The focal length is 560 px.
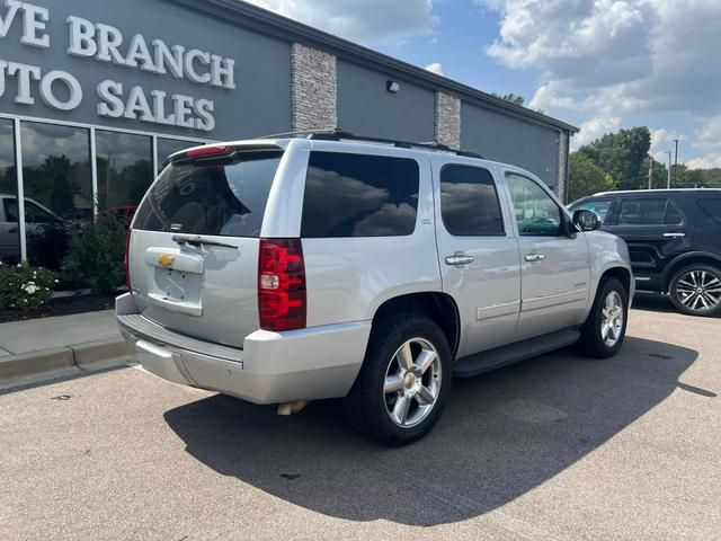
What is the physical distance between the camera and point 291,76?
11.9 meters

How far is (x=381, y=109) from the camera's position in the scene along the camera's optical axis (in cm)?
1448

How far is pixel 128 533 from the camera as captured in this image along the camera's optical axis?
8.83ft

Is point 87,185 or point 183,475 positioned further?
point 87,185

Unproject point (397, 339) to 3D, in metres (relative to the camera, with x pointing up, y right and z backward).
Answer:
(-0.44, 0.23, -3.53)

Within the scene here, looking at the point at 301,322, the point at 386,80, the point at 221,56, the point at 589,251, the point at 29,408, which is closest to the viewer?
the point at 301,322

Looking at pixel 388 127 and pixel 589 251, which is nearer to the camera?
pixel 589 251

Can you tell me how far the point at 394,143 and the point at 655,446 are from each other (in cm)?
271

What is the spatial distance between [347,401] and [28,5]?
7906mm

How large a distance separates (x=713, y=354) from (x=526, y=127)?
16.9m

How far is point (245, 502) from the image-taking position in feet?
9.83

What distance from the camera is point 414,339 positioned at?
367cm

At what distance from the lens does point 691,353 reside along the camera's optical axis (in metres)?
6.23

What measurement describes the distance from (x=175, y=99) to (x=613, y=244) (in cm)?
760

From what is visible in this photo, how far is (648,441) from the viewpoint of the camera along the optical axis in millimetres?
3807

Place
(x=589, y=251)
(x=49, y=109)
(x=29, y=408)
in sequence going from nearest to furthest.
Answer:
(x=29, y=408)
(x=589, y=251)
(x=49, y=109)

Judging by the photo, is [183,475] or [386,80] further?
[386,80]

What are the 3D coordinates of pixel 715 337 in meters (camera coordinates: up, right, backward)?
(-0.85, 4.50, -7.04)

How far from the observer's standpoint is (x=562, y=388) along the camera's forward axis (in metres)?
4.93

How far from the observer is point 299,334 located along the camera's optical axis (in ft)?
10.0

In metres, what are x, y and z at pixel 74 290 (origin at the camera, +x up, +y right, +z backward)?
(-0.30, -4.30, -8.38)

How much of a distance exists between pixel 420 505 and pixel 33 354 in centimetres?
415

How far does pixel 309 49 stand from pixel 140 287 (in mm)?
9662
